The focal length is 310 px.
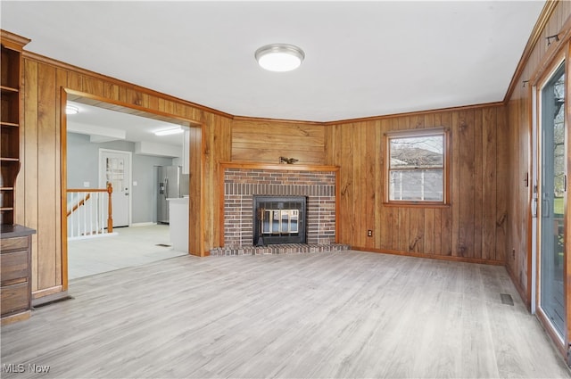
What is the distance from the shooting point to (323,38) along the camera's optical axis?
261 centimetres

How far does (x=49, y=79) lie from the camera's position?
10.2ft

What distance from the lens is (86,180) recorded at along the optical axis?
309 inches

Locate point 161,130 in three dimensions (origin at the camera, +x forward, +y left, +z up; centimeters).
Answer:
(717, 284, 135)

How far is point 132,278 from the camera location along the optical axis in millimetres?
3715

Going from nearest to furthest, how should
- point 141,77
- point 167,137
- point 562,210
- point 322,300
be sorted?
point 562,210 < point 322,300 < point 141,77 < point 167,137

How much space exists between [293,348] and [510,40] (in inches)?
117

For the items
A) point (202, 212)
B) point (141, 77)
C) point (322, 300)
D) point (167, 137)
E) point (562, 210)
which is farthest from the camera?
point (167, 137)

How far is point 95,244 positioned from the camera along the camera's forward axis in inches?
236

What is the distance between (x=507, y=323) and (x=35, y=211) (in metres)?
4.27

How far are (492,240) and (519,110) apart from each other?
204 centimetres

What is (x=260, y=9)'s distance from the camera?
2.19m

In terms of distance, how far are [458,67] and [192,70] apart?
9.04ft

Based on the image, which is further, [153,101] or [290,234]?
[290,234]

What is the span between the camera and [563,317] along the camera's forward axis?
2135 mm

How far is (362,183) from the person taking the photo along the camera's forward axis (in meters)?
5.46

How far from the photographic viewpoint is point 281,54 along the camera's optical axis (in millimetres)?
2773

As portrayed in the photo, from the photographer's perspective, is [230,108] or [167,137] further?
[167,137]

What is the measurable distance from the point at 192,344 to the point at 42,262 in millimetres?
1953

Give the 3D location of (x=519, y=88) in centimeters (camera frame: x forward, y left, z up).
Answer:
(332, -248, 107)

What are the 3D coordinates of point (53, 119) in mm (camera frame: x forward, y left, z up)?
(3109, 2294, 690)

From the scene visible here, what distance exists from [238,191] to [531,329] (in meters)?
4.05

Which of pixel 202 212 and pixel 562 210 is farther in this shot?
pixel 202 212
